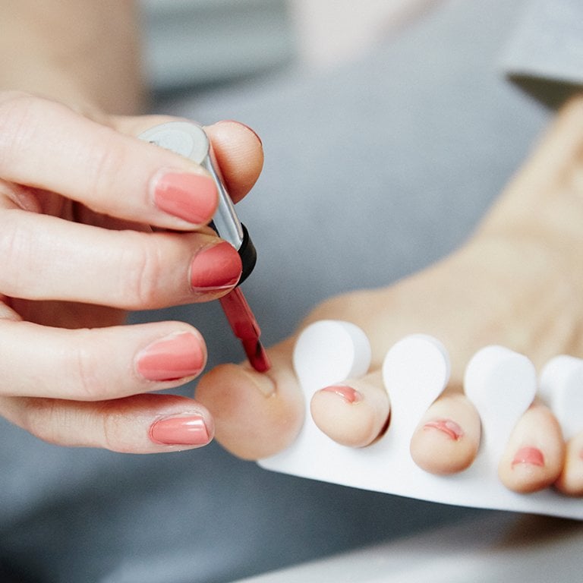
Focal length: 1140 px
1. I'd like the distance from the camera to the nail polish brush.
10.9 in
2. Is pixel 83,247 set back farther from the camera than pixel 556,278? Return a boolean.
false
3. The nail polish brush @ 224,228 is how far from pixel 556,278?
7.0 in
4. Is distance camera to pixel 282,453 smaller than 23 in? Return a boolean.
true
